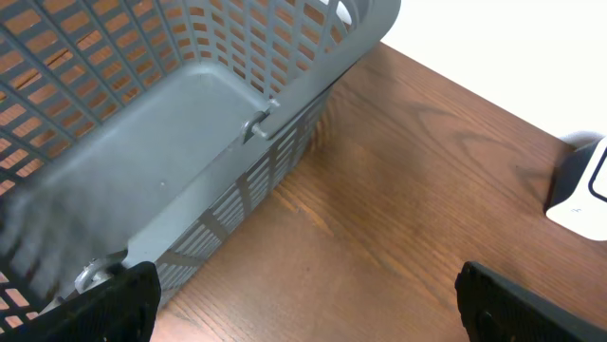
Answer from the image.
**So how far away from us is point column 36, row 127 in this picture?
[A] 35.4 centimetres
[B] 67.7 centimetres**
A

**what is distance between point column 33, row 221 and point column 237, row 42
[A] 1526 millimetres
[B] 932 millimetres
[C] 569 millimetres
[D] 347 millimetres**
D

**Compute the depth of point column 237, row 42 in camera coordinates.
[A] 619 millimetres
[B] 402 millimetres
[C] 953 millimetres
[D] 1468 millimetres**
B

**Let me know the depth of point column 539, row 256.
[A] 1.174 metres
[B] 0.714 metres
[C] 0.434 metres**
C

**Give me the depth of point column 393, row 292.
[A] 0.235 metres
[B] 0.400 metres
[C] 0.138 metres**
B

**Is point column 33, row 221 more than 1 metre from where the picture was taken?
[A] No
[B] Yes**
A

